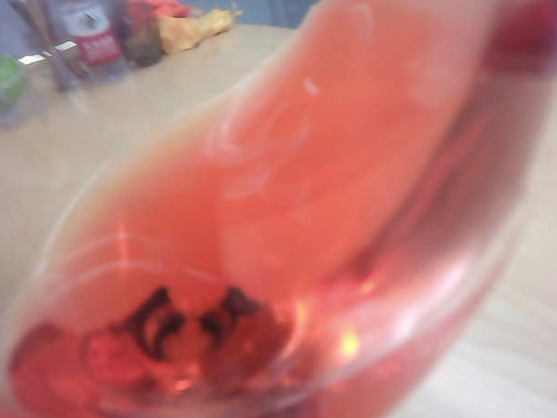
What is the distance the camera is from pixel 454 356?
240mm

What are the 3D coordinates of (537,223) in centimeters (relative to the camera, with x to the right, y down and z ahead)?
(19.0, 1.1, 30.8)

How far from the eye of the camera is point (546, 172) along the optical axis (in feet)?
1.148

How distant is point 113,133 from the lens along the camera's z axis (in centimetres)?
63.3

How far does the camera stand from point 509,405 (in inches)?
8.40

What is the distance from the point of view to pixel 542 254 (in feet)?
0.932

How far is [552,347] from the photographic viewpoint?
233 mm

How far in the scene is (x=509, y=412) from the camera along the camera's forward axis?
0.211m

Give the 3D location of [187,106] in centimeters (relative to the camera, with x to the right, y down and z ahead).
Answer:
(-14.3, -16.3, 66.5)

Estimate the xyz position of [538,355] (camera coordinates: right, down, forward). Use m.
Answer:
(0.144, 0.081, 0.231)

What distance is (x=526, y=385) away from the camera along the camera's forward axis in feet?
0.721

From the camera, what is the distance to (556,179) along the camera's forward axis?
13.42 inches
